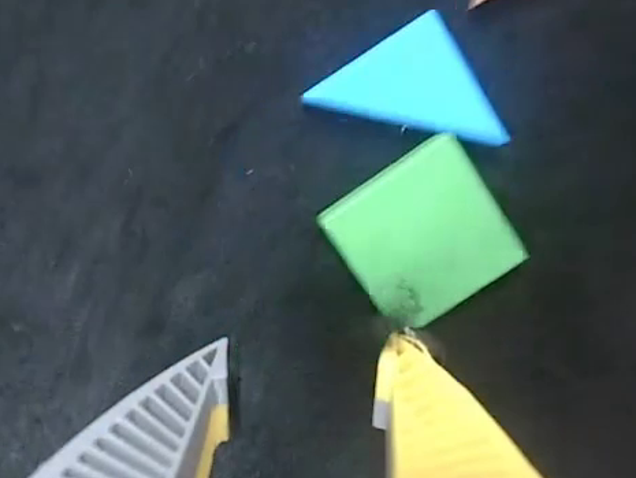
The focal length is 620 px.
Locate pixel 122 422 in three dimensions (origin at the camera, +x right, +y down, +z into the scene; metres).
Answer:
(-0.032, 0.030, 0.098)

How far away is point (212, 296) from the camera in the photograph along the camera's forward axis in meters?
0.15

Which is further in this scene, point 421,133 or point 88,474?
point 421,133

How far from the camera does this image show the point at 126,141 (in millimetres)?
142

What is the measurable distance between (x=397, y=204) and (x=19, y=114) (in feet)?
0.29

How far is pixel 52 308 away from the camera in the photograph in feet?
0.48

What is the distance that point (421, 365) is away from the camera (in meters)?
0.12

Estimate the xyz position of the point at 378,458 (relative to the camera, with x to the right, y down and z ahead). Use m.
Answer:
(0.015, 0.055, 0.156)

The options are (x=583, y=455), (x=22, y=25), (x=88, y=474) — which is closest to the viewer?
(x=88, y=474)

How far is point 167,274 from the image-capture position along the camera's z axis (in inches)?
5.76

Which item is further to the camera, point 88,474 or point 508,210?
point 508,210

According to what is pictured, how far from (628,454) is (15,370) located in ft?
0.50

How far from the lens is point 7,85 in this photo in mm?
139

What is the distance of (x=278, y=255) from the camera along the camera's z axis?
14.8cm

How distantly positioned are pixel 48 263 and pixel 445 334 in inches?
3.82

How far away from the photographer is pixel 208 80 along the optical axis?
0.14m

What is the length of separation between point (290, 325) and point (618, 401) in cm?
8.4

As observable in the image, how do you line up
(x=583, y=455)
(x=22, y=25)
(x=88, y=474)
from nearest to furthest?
(x=88, y=474)
(x=22, y=25)
(x=583, y=455)

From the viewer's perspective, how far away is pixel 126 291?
0.478 ft

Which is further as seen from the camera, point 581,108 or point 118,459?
point 581,108

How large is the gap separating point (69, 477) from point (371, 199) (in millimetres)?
86

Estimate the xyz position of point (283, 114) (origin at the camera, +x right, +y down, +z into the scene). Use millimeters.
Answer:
(-8, -29, 145)

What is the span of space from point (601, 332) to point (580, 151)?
44mm
